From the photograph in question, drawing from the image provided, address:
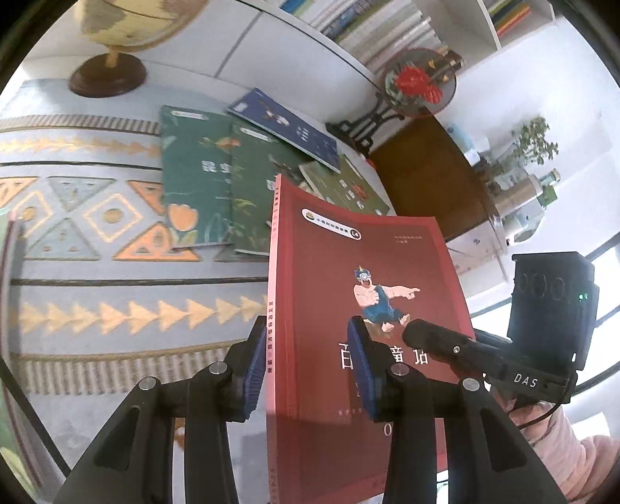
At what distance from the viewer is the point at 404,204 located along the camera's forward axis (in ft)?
2.022

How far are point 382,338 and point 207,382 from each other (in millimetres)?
120

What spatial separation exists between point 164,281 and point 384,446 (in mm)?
209

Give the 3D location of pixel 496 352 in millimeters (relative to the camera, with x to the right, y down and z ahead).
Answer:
(123, 65, 114)

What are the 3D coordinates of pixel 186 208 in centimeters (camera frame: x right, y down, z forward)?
(-12.6, -4.5, 22.3)

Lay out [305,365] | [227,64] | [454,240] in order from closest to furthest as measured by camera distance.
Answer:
[305,365]
[227,64]
[454,240]

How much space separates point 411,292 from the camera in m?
0.177

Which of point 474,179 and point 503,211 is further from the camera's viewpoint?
point 503,211

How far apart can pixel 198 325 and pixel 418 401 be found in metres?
0.185

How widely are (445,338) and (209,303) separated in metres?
0.197

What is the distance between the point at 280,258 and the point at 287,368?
6.4 centimetres

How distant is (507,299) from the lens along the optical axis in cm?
129.0

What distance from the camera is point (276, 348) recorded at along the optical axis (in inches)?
4.43

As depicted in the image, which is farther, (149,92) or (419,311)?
(149,92)

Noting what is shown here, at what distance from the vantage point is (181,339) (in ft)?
0.565

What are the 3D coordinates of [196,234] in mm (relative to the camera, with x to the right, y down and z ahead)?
(-112, -17, 220)

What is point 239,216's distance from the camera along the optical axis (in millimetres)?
258

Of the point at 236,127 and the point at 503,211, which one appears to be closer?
the point at 236,127

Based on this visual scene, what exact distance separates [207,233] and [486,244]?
3.004 ft

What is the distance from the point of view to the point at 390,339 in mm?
153

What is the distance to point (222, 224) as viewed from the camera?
0.799ft

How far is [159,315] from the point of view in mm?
168

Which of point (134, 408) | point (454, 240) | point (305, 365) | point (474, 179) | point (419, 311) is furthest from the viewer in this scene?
point (454, 240)
